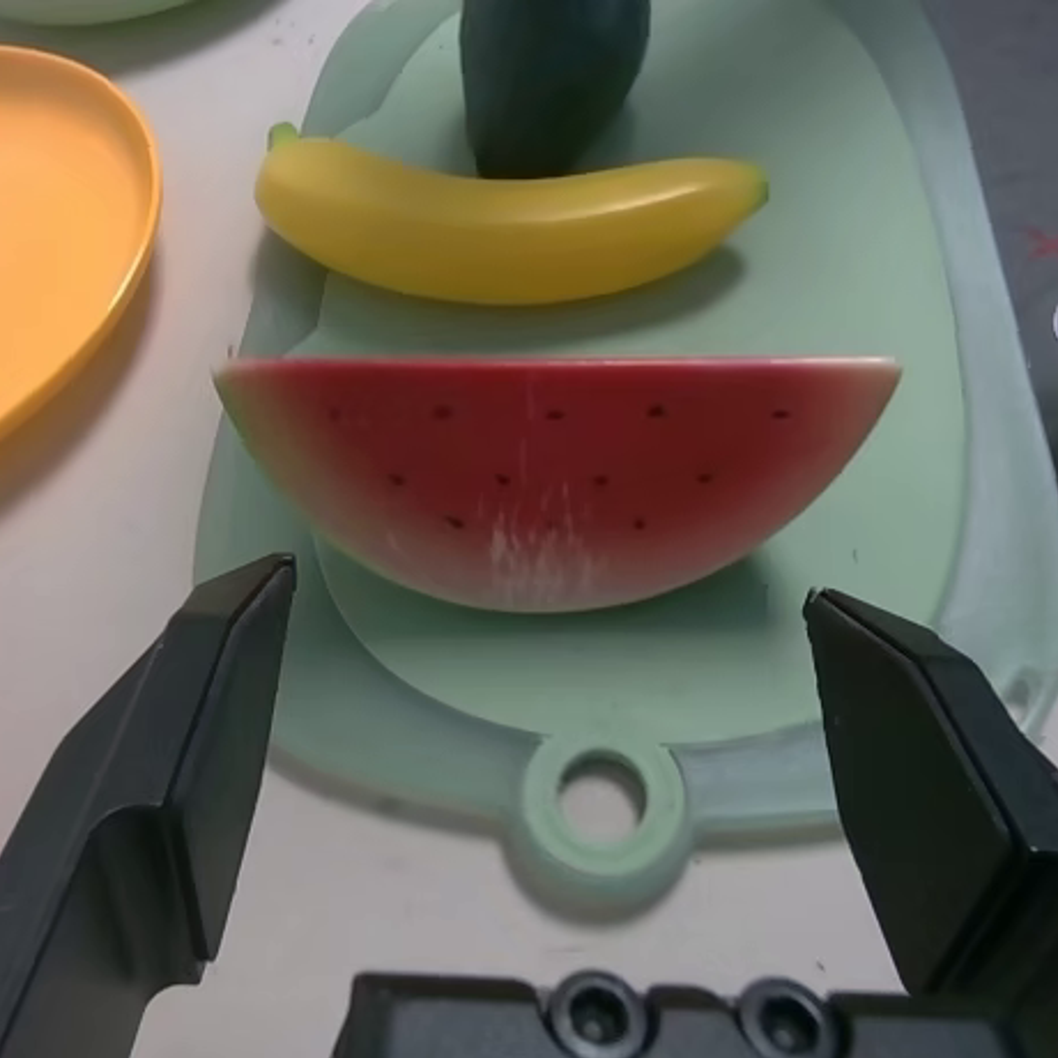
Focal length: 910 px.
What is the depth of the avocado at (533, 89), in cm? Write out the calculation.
Actual size ≈ 5.2 cm
Edges: (463, 89), (629, 89)
Size in pixels = 629 - 463 = 166 px
Depth = focal length · actual size / size in pixels = 910 · 5.2 / 166 = 28.5 cm
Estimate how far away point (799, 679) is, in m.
0.19
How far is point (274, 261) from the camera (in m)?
0.28
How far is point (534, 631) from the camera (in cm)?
20.0
